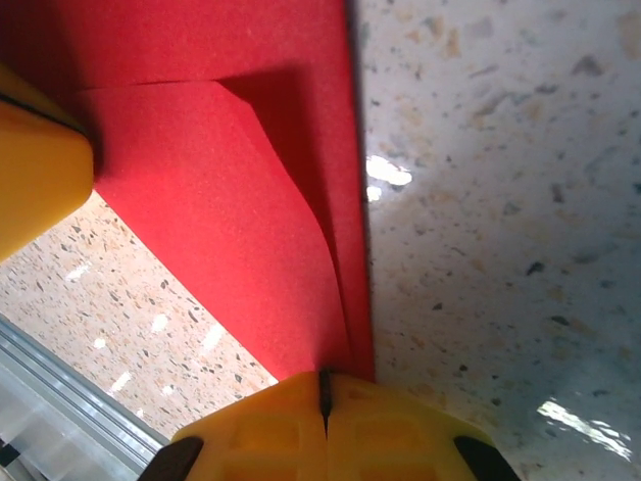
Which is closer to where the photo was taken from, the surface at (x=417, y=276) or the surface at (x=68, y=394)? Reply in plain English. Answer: The surface at (x=417, y=276), I think.
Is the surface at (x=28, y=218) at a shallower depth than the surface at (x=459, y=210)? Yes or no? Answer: no
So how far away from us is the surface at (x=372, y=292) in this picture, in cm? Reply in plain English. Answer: I'd estimate 7 cm.
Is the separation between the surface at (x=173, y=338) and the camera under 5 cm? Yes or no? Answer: no
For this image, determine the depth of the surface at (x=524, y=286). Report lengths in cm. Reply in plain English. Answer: 6 cm, roughly.
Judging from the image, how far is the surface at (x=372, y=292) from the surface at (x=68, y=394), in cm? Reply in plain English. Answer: Roughly 25 cm.
